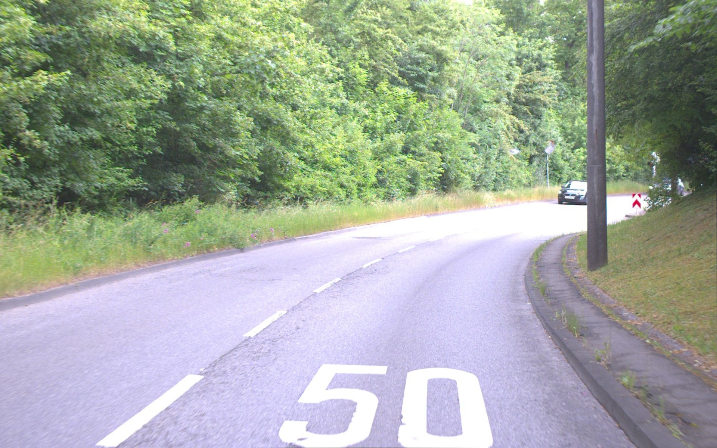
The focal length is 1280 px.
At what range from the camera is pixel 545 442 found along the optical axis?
8.45m

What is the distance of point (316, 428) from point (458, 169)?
53803 mm

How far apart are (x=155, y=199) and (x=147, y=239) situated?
7242 mm

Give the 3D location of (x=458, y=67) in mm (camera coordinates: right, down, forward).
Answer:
(4787, -7076, 60045)

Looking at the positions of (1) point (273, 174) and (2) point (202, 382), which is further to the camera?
(1) point (273, 174)

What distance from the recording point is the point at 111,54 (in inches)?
907

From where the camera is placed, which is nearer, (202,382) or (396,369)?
(202,382)

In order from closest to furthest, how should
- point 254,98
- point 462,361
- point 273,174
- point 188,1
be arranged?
point 462,361 < point 188,1 < point 254,98 < point 273,174

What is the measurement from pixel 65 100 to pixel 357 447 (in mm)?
14401

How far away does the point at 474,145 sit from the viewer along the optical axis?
63.8 metres

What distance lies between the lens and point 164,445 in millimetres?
8142

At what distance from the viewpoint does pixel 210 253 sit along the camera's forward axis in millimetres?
26602

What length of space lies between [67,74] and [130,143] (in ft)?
18.2

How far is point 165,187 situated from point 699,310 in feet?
60.6

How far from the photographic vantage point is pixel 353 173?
1834 inches

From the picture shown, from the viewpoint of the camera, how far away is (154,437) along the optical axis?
8327 millimetres

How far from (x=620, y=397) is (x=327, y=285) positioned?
12.7 meters

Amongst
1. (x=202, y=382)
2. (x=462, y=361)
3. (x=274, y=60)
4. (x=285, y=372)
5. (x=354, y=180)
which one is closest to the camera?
(x=202, y=382)

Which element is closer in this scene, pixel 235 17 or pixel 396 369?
pixel 396 369

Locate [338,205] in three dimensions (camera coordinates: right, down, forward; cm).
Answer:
(-60, -47, 4254)

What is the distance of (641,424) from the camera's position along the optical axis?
8367 millimetres

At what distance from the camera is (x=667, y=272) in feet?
63.8

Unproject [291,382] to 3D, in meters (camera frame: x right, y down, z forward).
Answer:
(-0.55, 1.38, 10.89)
